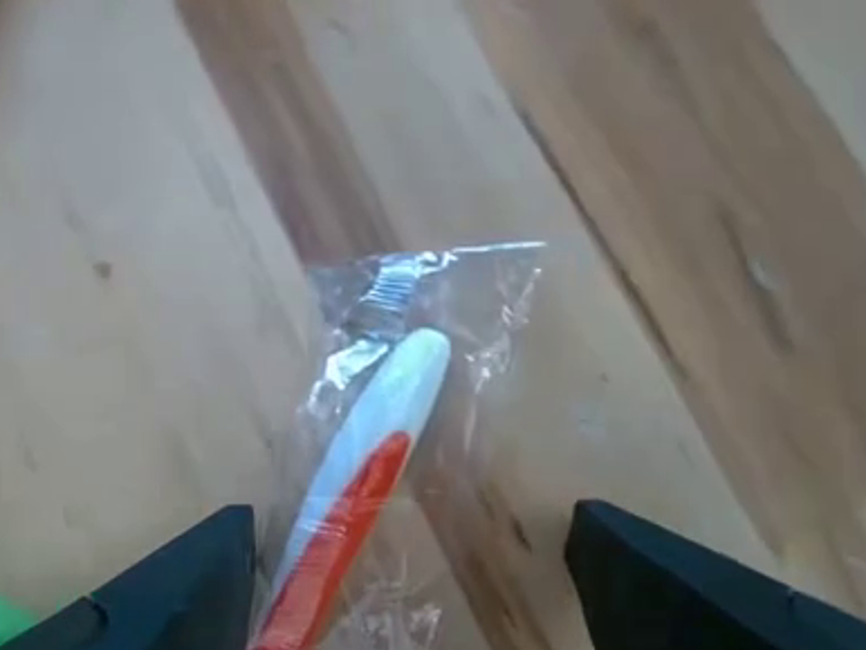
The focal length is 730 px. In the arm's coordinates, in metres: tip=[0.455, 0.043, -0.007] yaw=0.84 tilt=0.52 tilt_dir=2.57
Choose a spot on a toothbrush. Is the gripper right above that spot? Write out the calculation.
Toothbrush: at (371, 449)
Spot straight below the gripper: (428, 528)
Gap right in the picture ≈ -0.009 m
Gap up in the picture ≈ 0.011 m
Picture right, in the arm's axes = (cos(yaw), sin(yaw)) = (cos(0.84), sin(0.84)) = (0.667, 0.745)
Picture up, in the arm's axes = (-sin(yaw), cos(yaw)) = (-0.745, 0.667)
Move = gap right × picture right + gap up × picture up = -0.009 × (0.667, 0.745) + 0.011 × (-0.745, 0.667) = (-0.014, 0.001) m
Goal = tip + move = (0.455, 0.043) + (-0.014, 0.001) = (0.441, 0.044) m
Distance to move = √((-0.014)² + 0.001²) = 0.014 m
Lined up (within 0.02 m)? 0.014 < 0.02, so yes
